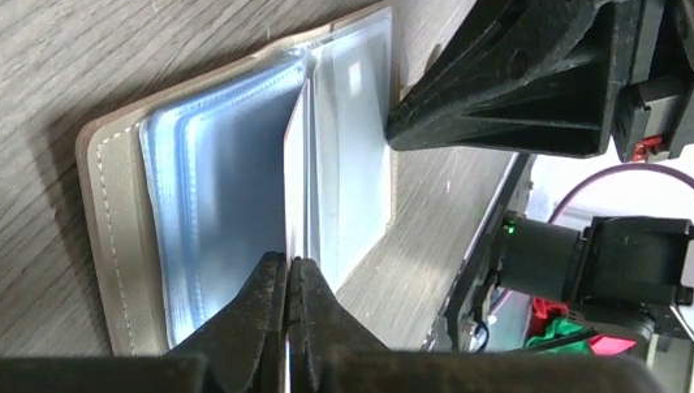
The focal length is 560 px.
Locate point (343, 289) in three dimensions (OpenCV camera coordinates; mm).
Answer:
(-2, 40, 245)

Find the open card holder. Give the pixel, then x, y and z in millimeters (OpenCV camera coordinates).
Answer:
(198, 207), at (-38, 3, 140)

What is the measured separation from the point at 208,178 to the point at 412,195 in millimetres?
174

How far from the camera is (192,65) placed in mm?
135

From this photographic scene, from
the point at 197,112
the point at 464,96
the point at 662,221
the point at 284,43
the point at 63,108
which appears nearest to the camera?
the point at 63,108

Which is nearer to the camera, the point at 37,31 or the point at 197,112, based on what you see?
the point at 37,31

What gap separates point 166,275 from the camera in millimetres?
135

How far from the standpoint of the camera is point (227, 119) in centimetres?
14.2

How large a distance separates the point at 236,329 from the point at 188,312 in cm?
6.1

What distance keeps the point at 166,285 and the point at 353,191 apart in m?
0.100

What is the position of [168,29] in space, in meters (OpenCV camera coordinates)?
(-0.041, -0.039, 0.126)

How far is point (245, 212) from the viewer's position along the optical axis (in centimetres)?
15.7

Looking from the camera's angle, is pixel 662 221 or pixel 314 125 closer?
pixel 314 125

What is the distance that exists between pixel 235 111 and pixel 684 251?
37.2cm

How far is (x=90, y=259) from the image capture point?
0.394 ft

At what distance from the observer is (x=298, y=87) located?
169 mm

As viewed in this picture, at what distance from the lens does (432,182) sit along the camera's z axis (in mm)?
325

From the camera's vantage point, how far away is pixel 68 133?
0.355 feet
